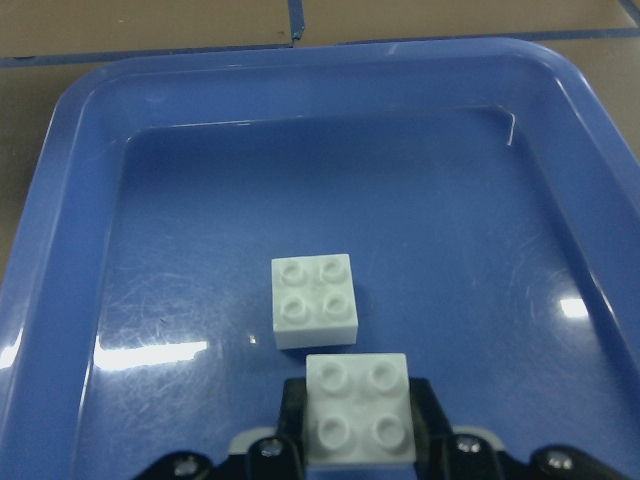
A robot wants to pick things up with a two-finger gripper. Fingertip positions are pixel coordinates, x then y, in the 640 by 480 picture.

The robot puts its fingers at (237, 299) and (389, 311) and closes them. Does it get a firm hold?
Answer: Yes

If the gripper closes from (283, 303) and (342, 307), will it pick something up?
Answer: No

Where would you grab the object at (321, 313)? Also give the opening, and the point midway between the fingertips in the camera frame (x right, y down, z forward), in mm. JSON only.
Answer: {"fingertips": [[247, 311], [378, 303]], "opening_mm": 54, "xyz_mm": [-4, 28, 193]}

